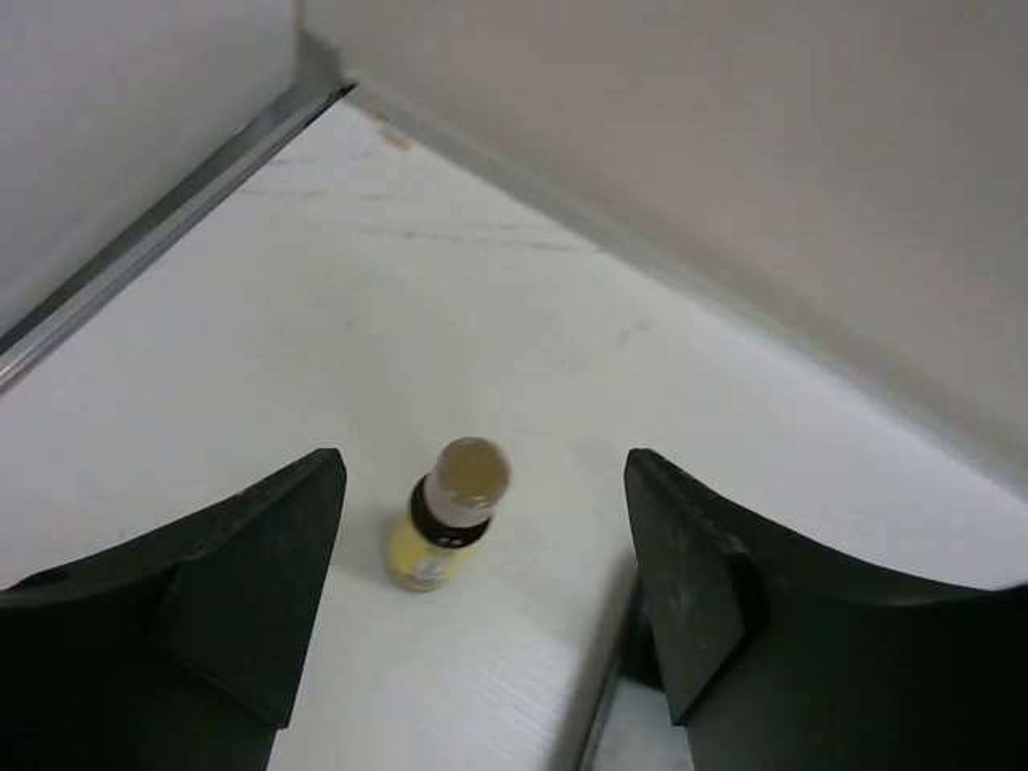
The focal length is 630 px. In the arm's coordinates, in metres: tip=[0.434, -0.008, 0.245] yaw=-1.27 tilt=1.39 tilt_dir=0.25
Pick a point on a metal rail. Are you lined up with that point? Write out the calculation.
Metal rail: pixel (163, 211)
Spot straight below the gripper: (378, 618)
Gap right in the image: about -0.181 m
Gap up in the image: about 0.282 m
Image right, in the arm's axes = (cos(yaw), sin(yaw)) = (cos(-1.27), sin(-1.27)) = (0.296, -0.955)
Image up, in the arm's axes = (-sin(yaw), cos(yaw)) = (0.955, 0.296)
Move = gap right * image right + gap up * image up = -0.181 * (0.296, -0.955) + 0.282 * (0.955, 0.296) = (0.216, 0.256) m
Goal = tip + move = (0.434, -0.008) + (0.216, 0.256) = (0.650, 0.248) m
Distance to move = sqrt(0.216^2 + 0.256^2) = 0.335 m
Lined up (within 0.02 m)? 0.335 >= 0.02, so no
